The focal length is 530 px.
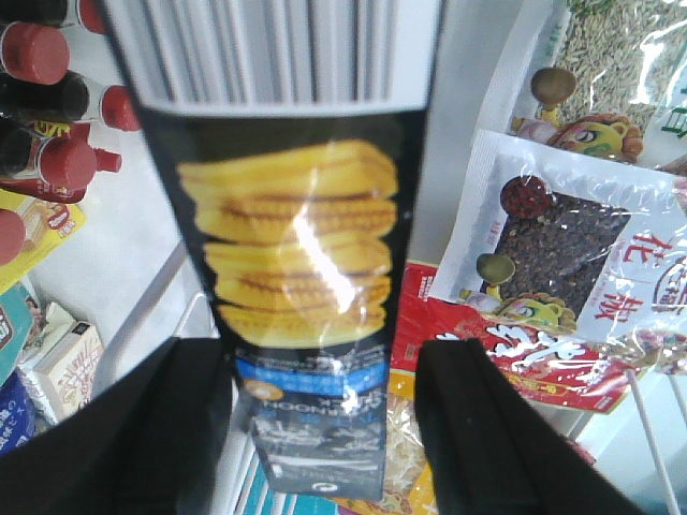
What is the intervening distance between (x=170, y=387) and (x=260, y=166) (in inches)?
1.86

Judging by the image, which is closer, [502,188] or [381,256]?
[381,256]

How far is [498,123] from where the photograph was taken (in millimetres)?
318

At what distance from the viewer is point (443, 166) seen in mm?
409

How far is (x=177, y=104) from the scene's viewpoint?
0.200 feet

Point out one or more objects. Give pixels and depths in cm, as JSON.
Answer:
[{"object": "biscuit box", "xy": [301, 248], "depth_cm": 7.3}]

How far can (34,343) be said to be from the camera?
2.057ft

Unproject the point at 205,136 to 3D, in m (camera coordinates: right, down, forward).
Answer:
(-0.015, -0.012, 0.063)

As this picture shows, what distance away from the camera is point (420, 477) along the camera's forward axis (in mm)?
566

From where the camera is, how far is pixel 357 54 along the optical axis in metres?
0.057

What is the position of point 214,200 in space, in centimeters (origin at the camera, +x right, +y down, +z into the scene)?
(-1.5, -0.5, 6.9)

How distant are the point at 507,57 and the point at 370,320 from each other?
26.1cm

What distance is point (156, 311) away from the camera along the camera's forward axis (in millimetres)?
229

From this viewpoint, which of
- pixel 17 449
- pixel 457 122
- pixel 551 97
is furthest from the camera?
pixel 457 122

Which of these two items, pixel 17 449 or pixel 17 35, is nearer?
pixel 17 449

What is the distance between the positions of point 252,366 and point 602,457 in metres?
0.615

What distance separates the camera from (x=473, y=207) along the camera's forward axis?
325 millimetres
